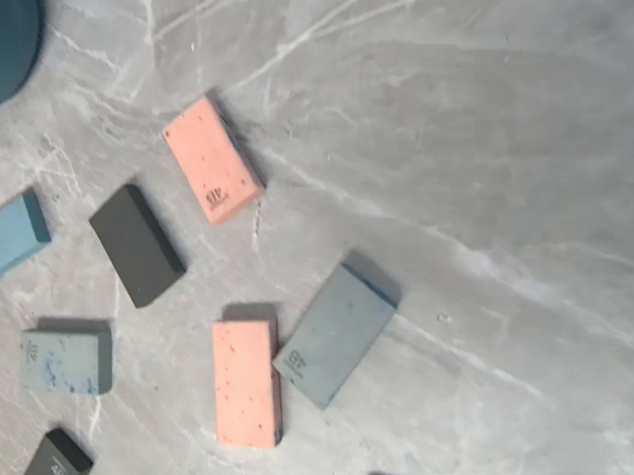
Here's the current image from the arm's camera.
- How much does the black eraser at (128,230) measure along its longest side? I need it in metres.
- 0.046 metres
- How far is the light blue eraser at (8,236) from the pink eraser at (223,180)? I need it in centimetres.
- 11.5 centimetres
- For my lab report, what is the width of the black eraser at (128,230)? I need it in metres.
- 0.027 metres
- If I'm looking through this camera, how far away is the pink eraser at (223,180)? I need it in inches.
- 8.4 inches
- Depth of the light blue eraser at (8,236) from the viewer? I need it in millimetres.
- 254 millimetres
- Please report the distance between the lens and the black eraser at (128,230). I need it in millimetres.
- 229 millimetres
